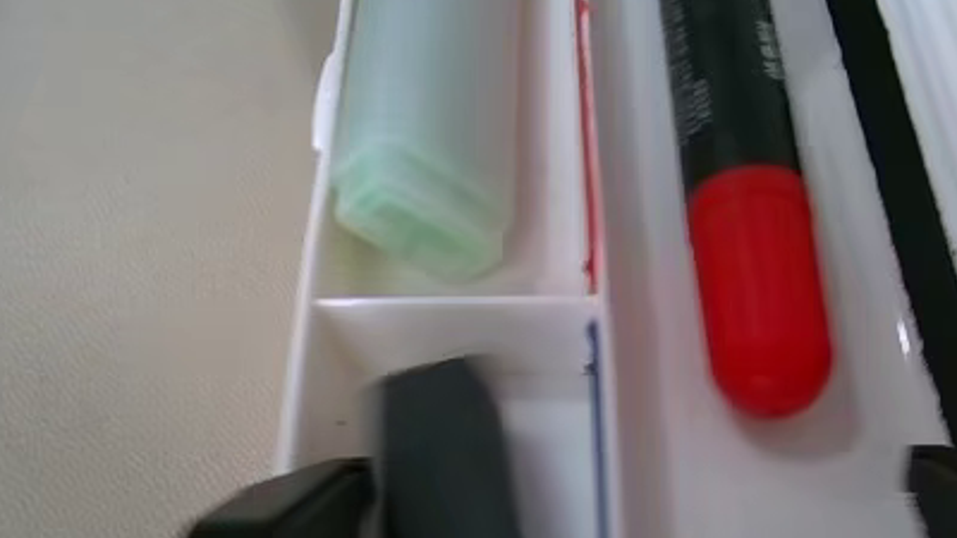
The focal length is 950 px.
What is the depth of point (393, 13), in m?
0.150
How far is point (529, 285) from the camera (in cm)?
14.9
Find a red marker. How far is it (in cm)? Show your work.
Location: (733, 151)
Edges: (678, 135), (789, 118)
Span in the image = √((789 − 678)² + (135 − 118)²) = 112 px
True span ≈ 1.7 cm
Depth = focal length × true span ÷ span in the image = 950 × 1.7 ÷ 112 = 14.4 cm
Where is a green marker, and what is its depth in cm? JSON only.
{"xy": [434, 44], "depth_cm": 14.8}
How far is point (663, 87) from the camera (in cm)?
17.1
